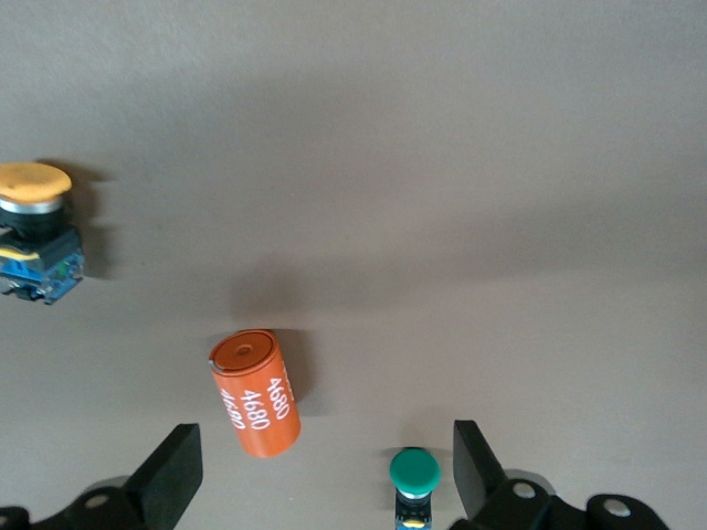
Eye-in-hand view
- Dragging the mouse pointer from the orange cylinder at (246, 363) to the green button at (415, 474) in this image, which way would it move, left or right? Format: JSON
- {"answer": "right"}
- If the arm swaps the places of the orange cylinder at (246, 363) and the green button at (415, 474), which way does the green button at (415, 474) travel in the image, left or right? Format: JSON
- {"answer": "left"}
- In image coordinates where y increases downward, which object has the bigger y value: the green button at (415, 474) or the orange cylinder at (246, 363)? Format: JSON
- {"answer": "the green button"}
